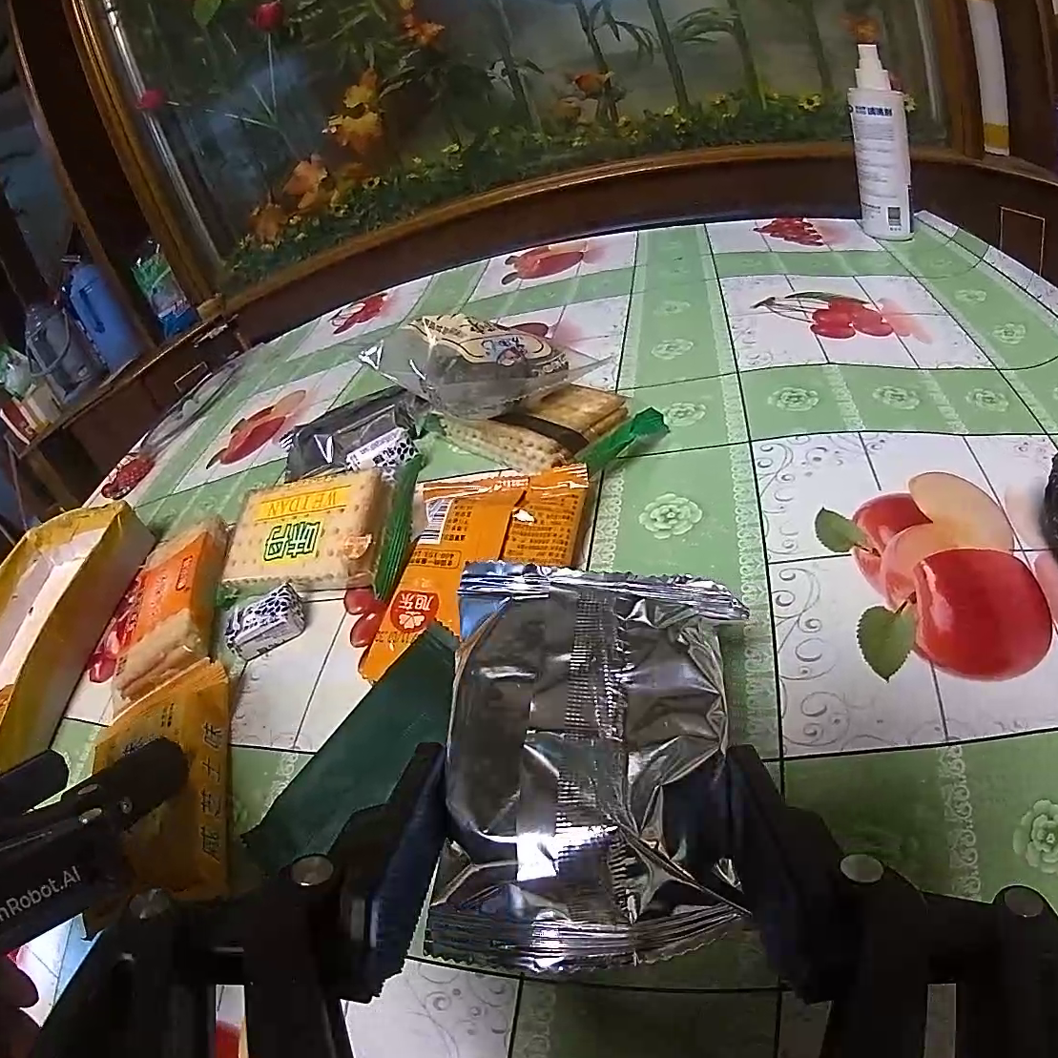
Suppose the dark green packet seen at column 404, row 712 stays put and the silver packet seen at column 585, row 758 is blown toward it. Would the silver packet seen at column 585, row 758 drift to the right in the photo?
Answer: no
If someone pokes the right side of the dark green packet seen at column 404, row 712 from the camera's perspective, does it slide farther or closer with respect to the silver packet seen at column 585, row 758?
Answer: farther
